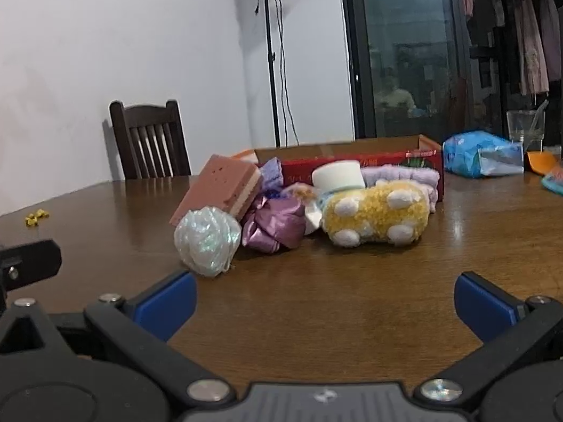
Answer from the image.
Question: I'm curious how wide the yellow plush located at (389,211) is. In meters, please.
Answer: 0.052 m

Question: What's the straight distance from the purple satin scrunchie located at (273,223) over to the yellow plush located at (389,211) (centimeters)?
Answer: 11.0 cm

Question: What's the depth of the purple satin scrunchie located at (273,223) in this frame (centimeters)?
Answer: 37.6 cm

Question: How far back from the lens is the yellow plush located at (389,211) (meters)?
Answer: 0.354 m

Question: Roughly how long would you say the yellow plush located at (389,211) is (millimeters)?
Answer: 100 mm

